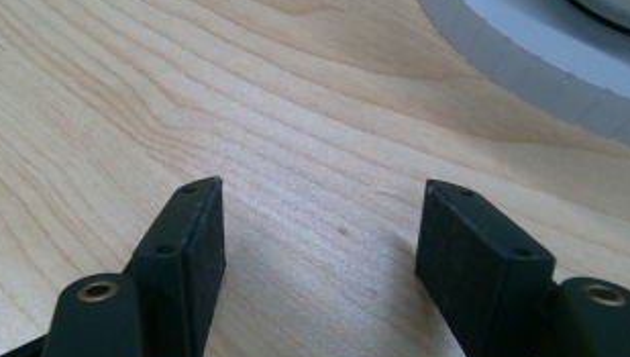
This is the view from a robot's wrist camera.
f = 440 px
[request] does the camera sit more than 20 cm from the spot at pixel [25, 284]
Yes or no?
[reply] No.
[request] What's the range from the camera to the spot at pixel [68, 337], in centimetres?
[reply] Depth: 5.4 cm.
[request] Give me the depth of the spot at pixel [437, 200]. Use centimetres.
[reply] Somewhere near 9.0 cm.
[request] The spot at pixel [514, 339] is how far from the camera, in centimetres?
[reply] About 7.3 cm from the camera.
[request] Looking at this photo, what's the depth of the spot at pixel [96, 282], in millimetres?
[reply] It's roughly 64 mm from the lens.
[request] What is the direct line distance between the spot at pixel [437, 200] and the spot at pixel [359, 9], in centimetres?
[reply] It comes to 9.5 cm.
